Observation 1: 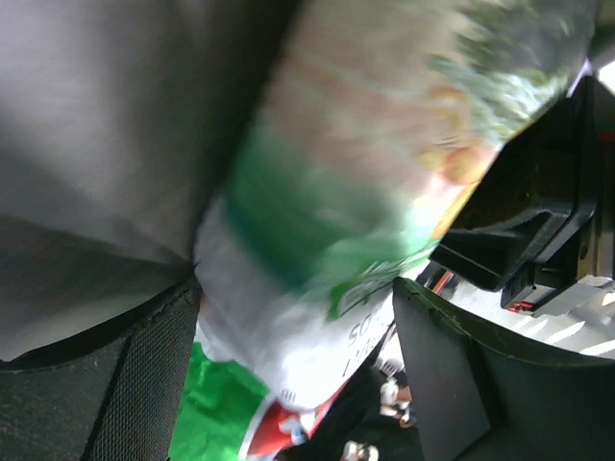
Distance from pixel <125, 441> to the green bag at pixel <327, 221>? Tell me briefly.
Best guess: 2.8 inches.
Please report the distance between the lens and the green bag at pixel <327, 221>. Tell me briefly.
The camera is 4.2 inches from the green bag at pixel <327, 221>.
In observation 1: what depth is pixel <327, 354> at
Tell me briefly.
Depth: 5.4 inches.
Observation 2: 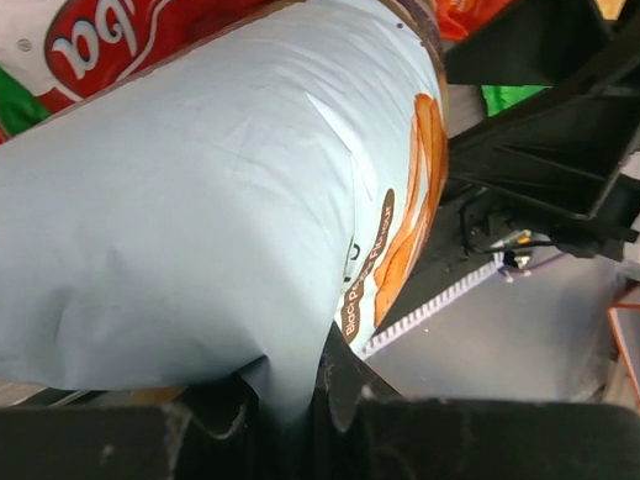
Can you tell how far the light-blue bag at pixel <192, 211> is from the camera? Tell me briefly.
It's about 3.3 inches away.
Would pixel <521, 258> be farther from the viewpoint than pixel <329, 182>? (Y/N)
Y
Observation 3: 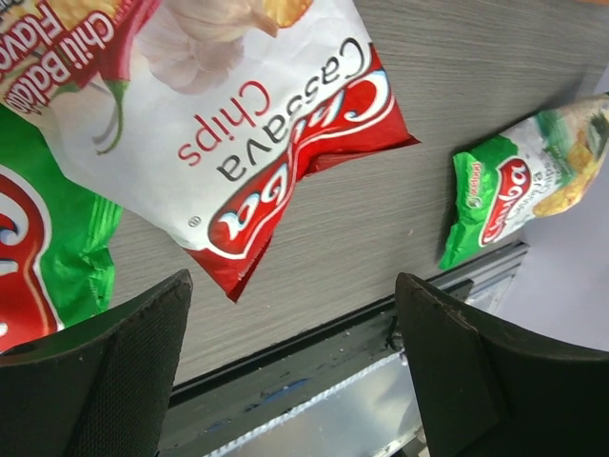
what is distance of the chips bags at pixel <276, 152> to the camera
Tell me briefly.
Close to 6.4 inches.
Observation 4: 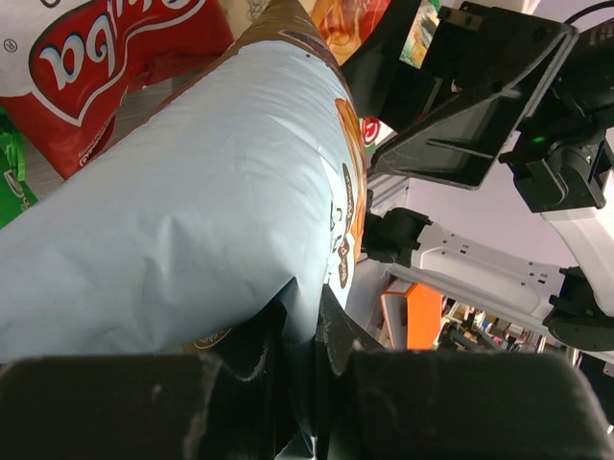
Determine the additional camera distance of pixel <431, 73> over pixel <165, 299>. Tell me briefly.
It's 7.2 inches farther away.
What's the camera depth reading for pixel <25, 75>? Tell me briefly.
Roughly 7.0 inches.
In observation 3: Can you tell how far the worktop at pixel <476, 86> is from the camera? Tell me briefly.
It's about 14.5 inches away.
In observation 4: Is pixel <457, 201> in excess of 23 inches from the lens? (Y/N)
Y
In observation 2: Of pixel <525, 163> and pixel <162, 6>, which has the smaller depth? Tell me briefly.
Pixel <525, 163> is closer to the camera.
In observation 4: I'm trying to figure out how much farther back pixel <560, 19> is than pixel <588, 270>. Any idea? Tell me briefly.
Roughly 7.2 inches.
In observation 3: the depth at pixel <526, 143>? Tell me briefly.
Maybe 17.1 inches.
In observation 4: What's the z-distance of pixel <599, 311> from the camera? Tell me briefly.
Roughly 18.5 inches.
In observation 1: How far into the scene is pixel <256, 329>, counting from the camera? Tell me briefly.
Around 5.1 inches.
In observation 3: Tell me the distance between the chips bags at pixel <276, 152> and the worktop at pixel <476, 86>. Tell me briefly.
Approximately 11.7 inches.
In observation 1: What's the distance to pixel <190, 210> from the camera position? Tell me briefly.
About 5.0 inches from the camera.
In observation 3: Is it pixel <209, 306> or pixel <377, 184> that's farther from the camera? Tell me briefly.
That's pixel <377, 184>.
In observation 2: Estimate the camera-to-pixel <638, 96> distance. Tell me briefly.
Roughly 7.7 inches.
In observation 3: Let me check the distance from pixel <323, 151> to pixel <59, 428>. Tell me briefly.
About 8.0 inches.
